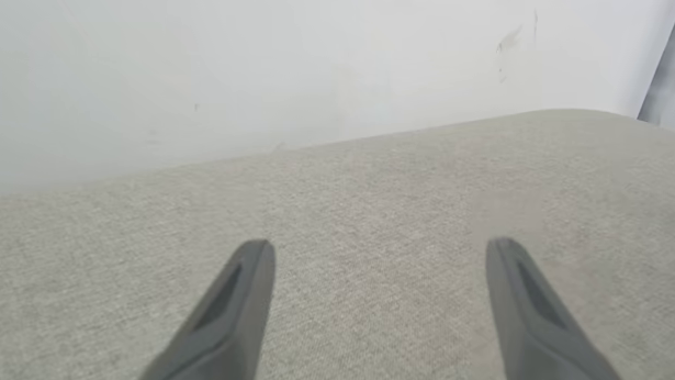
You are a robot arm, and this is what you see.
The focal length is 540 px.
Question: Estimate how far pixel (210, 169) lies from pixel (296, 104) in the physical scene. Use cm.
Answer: Close to 27.4 centimeters.

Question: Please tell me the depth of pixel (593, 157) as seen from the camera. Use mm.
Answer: 391 millimeters from the camera.

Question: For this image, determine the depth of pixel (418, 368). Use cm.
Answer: Approximately 17.6 centimeters.

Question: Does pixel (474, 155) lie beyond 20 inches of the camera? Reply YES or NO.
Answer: NO.

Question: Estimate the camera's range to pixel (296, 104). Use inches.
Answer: Somewhere near 22.8 inches.

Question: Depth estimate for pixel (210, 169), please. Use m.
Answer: I'd say 0.318 meters.

